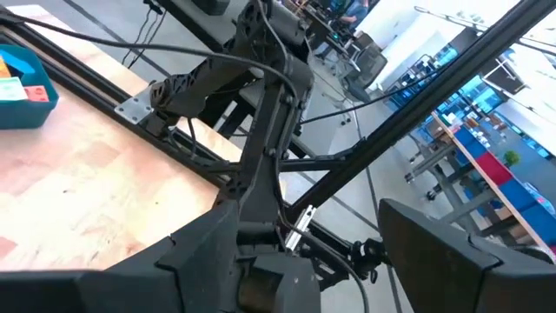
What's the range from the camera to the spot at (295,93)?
about 31.8 cm
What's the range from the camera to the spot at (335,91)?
about 381.7 cm
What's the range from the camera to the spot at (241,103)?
about 89.4 cm
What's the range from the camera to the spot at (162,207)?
about 51.1 cm
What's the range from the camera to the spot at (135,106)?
about 59.5 cm
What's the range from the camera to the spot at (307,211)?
about 62.4 cm
